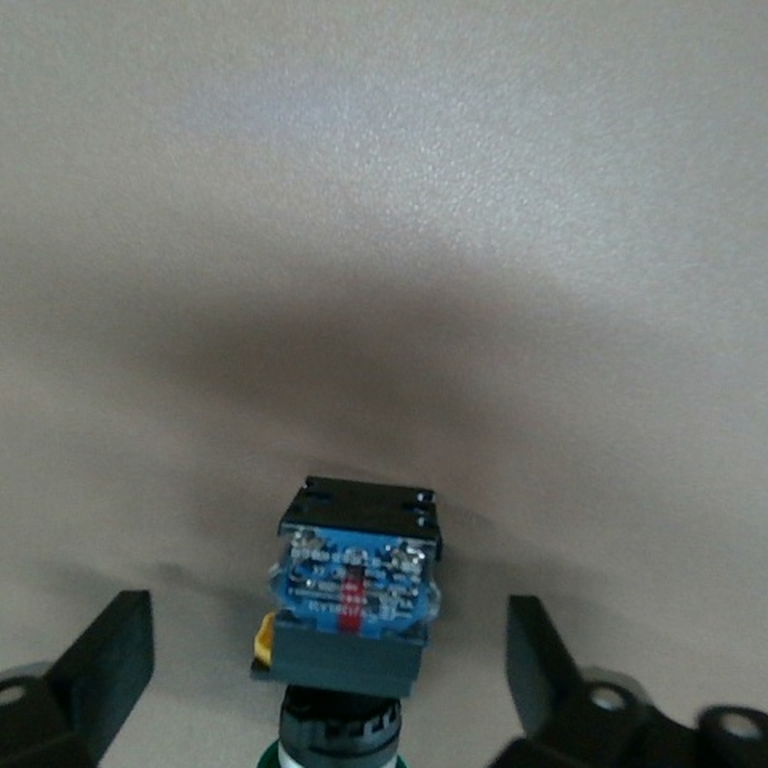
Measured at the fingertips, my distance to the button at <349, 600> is 1.6in.
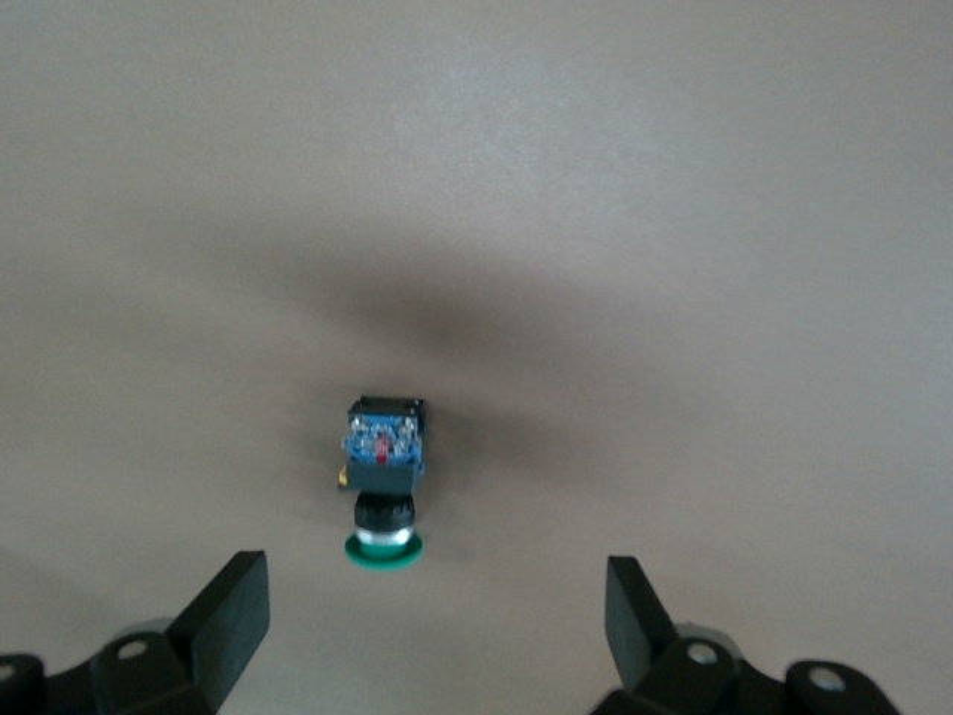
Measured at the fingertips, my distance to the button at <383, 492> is 4.3in.
